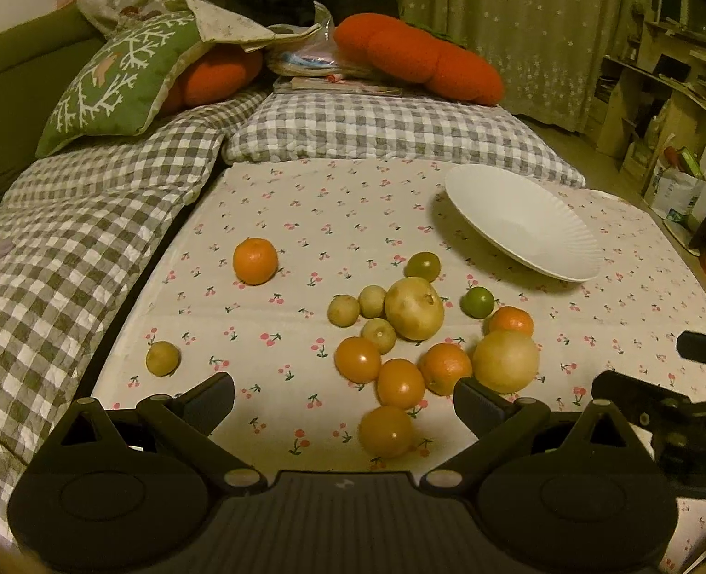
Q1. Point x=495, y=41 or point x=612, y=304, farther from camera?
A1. point x=495, y=41

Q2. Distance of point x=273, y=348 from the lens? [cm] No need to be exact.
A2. about 26 cm

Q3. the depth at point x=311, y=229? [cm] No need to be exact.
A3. about 37 cm

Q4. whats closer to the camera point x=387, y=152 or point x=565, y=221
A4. point x=565, y=221

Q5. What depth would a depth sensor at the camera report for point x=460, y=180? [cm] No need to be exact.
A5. about 37 cm

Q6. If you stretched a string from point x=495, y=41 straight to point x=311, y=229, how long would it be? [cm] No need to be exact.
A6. about 205 cm

